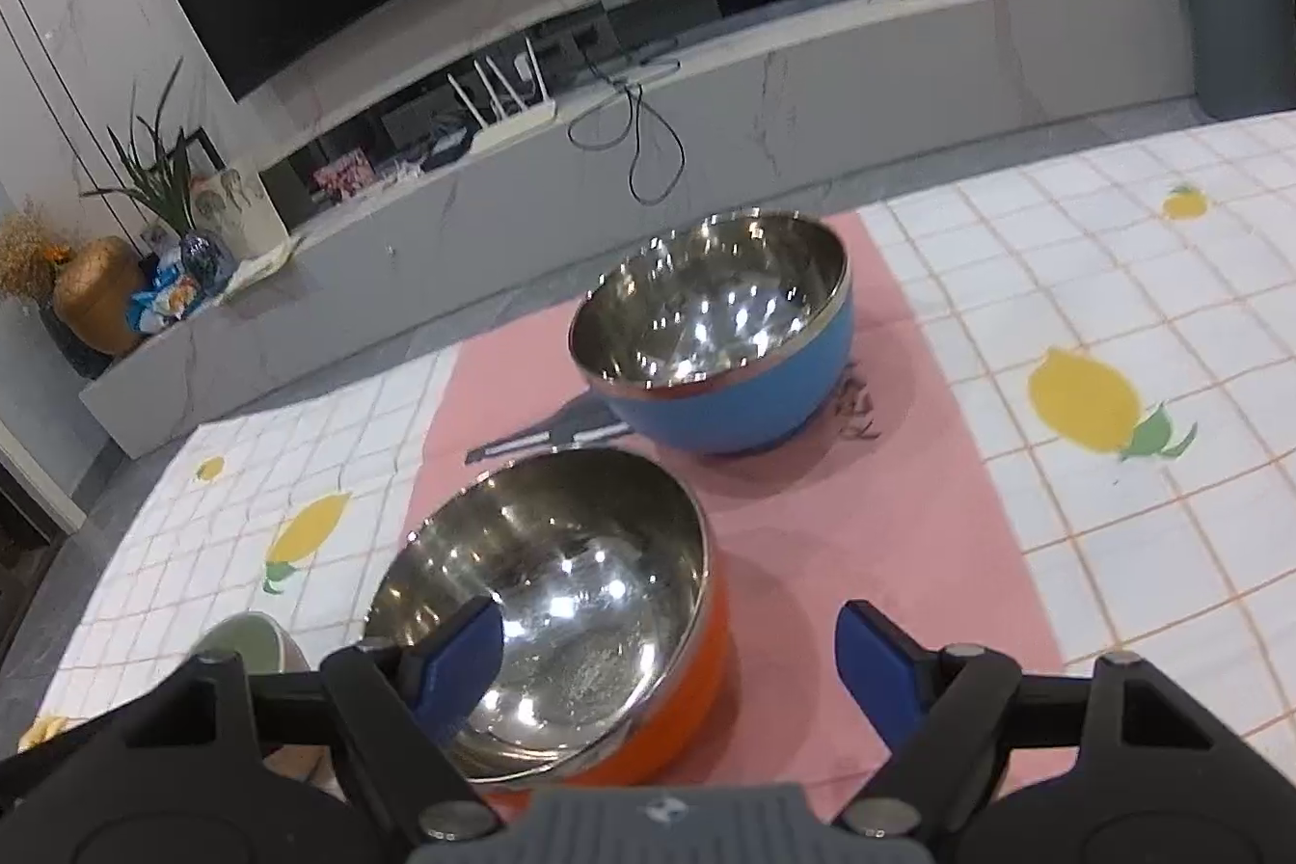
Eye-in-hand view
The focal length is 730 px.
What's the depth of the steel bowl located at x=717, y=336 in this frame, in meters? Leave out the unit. 0.331
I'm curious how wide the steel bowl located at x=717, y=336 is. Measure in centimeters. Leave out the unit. 11.8
